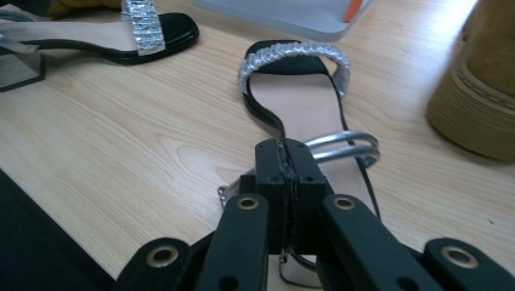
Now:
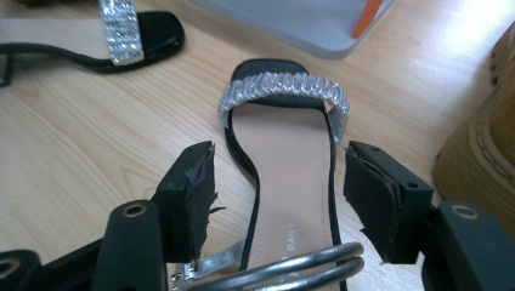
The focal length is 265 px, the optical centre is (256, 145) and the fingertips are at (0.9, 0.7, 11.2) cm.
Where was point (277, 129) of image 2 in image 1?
[290, 90]
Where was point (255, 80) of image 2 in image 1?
[269, 49]
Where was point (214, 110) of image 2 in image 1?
[231, 85]
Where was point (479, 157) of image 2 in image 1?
[461, 85]
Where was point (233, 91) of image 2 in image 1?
[251, 59]
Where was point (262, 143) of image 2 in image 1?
[280, 101]
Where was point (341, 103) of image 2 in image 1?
[343, 59]
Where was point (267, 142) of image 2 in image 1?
[284, 100]
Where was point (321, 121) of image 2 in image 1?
[327, 82]
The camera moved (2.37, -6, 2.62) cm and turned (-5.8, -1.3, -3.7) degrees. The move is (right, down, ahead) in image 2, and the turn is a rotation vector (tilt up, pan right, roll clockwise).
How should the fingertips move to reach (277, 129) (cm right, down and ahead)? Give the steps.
In image 1: (290, 90)
Lens distortion: small
With the camera's turn undone = (290, 90) rotated by (5.8, 1.3, 3.7) degrees = (302, 64)
Shift in y = 64 - 129 = -65 px
Pixels from centre = 64 - 145 = -81 px
Depth = (focal length * move down - pixels from centre * move ahead) / shift = (265 * (-6) - (-81) * 2.62) / (-65) = (-1590 - (-212.22)) / (-65) = -1377.78 / (-65) = 21.2 cm
Right of the camera = (x - centre x) * depth / focal length = (277 - 256) * 21.2 / 265 = 1.7 cm
Down from the camera = (y - centre y) * depth / focal length = (129 - 145) * 21.2 / 265 = -1.3 cm
From the fingertips = (right, down, depth) - fingertips = (1.7, -1.3, 21.2) - (0.9, 0.7, 11.2) = (0.8, -2.0, 10.0) cm
Between the fingers? no
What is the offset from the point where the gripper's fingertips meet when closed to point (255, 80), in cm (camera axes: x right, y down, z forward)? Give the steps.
In image 1: (269, 49)
Lens distortion: small
With the camera's turn undone = (269, 49) rotated by (5.8, 1.3, 3.7) degrees = (283, 19)
Shift in y = 19 - 80 = -61 px
Pixels from centre = 19 - 145 = -126 px
Depth = (focal length * move down - pixels from centre * move ahead) / shift = (265 * (-6) - (-126) * 2.62) / (-61) = (-1590 - (-330.12)) / (-61) = -1259.88 / (-61) = 20.7 cm
Right of the camera = (x - centre x) * depth / focal length = (255 - 256) * 20.7 / 265 = -0.1 cm
Down from the camera = (y - centre y) * depth / focal length = (80 - 145) * 20.7 / 265 = -5.1 cm
From the fingertips = (right, down, depth) - fingertips = (-0.1, -5.1, 20.7) - (0.9, 0.7, 11.2) = (-1.0, -5.8, 9.5) cm
Between the fingers? no
